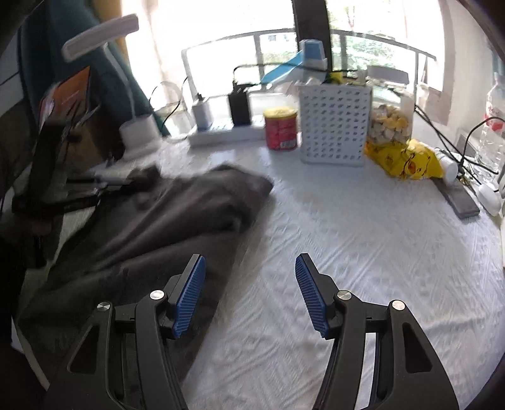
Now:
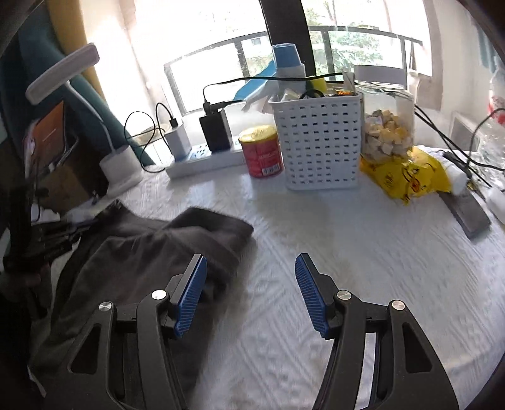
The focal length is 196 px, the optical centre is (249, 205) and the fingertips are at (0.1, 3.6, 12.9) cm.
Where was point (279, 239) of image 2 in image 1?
[294, 196]
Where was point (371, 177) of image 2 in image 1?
[375, 159]
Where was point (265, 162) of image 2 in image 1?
[284, 137]
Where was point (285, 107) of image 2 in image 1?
[309, 89]
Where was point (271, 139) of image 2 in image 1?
[291, 117]
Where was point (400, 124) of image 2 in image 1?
[401, 116]
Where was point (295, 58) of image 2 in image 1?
[320, 53]
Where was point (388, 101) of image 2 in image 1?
[393, 98]
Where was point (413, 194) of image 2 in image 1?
[410, 176]
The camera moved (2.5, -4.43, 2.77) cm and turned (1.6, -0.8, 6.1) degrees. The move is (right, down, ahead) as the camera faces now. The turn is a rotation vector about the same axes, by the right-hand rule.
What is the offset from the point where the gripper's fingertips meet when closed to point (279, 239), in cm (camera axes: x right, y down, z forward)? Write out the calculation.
Match in image 1: (294, 196)
Lens distortion: small
With the camera's turn undone = (294, 196) rotated by (-1.6, 0.8, -6.1) degrees = (296, 197)
Disparity in y = 197 - 239 = -42 px
Pixels from centre = 197 - 205 = -8 px
Depth = (focal length * move down - pixels from centre * move ahead) / disparity = (196 * (-4.43) - (-8) * 2.77) / (-42) = (-868.28 - (-22.16)) / (-42) = -846.12 / (-42) = 20.1 cm
Right of the camera ≈ 3.2 cm
Down from the camera ≈ 3.6 cm
From the fingertips = (right, down, depth) - fingertips = (3.2, 3.6, 20.1) - (0.1, 3.6, 12.9) = (3.1, 0.0, 7.2) cm
Between the fingers? no
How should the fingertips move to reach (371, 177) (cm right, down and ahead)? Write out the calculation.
Match in image 1: (375, 159)
Lens distortion: too large to triangulate
Estimated depth ≈ 21.5 cm
Right of the camera ≈ 15.8 cm
Down from the camera ≈ -3.6 cm
From the fingertips = (right, down, depth) - fingertips = (15.8, -3.6, 21.5) - (0.1, 3.6, 12.9) = (15.7, -7.2, 8.6) cm
Between the fingers? no
